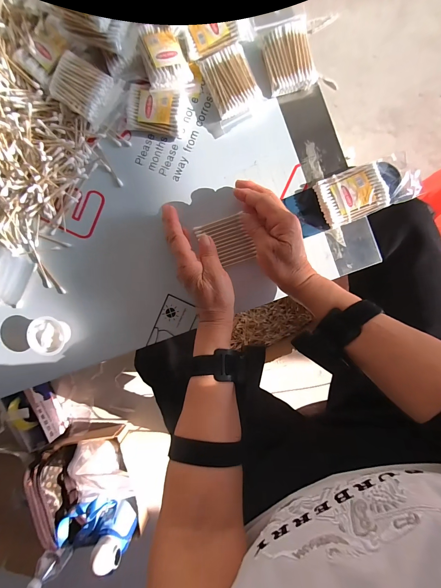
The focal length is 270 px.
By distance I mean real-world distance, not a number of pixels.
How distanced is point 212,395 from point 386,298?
261mm

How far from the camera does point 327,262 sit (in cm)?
36.9

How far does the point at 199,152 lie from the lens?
0.374 m

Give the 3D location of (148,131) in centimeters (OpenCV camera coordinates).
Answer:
(-9.8, -21.9, 36.8)

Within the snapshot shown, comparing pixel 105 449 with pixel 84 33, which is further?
pixel 105 449

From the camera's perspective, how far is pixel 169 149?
0.376 m

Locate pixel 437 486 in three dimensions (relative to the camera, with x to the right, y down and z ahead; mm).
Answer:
(130, 115, 163)

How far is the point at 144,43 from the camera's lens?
34.2 centimetres

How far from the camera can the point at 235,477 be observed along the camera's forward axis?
27.3 cm

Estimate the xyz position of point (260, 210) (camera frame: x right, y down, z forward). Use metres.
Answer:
(0.045, -0.095, 0.310)

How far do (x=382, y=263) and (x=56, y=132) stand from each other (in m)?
0.476

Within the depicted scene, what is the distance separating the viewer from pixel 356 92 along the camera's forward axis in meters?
0.795

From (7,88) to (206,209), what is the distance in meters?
0.297

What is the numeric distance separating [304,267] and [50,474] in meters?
0.912

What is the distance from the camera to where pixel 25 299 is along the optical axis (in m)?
0.402

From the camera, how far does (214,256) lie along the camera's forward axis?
0.317m

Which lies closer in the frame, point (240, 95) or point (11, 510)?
point (240, 95)

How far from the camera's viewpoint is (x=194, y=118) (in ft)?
1.217

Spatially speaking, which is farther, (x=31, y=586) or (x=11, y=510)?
(x=11, y=510)

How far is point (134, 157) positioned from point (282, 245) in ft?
0.808

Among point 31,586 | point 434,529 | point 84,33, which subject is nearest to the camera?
point 434,529

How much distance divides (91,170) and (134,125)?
0.086 m

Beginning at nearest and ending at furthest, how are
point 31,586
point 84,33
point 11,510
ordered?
point 84,33
point 31,586
point 11,510
